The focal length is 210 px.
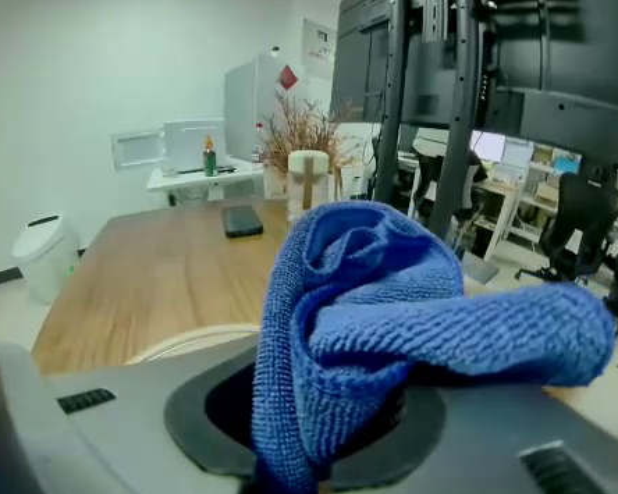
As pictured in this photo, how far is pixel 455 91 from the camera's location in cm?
32.6

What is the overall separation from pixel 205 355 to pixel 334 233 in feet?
0.55

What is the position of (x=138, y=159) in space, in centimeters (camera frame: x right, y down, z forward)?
(-109.8, -54.1, 107.1)

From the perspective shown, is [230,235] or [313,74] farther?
[313,74]

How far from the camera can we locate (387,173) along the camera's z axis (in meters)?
0.56

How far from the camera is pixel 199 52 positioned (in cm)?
122.9

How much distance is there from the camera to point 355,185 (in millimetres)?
2798

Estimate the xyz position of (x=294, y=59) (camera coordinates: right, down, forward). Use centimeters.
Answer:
(-15.4, -179.2, 157.7)

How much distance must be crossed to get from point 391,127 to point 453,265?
0.57m

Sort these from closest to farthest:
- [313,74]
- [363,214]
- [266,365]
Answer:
[266,365], [363,214], [313,74]

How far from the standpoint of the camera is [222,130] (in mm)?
922

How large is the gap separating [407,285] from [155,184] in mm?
998

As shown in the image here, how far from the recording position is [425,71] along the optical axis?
444mm

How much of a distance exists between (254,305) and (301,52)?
2332 millimetres

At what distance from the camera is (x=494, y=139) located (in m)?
1.66

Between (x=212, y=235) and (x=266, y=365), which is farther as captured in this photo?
(x=212, y=235)

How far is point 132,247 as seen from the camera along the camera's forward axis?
0.35 meters
